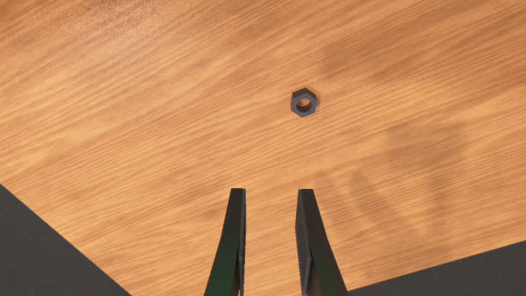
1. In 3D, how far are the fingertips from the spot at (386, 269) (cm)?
Something like 25.8 cm.
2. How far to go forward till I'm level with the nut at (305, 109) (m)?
0.116 m ahead.
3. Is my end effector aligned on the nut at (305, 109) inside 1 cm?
No
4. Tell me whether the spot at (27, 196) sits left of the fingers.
Yes
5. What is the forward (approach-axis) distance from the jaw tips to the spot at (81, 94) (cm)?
I'd say 11.8 cm.
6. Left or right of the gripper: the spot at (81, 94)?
I'd say left.
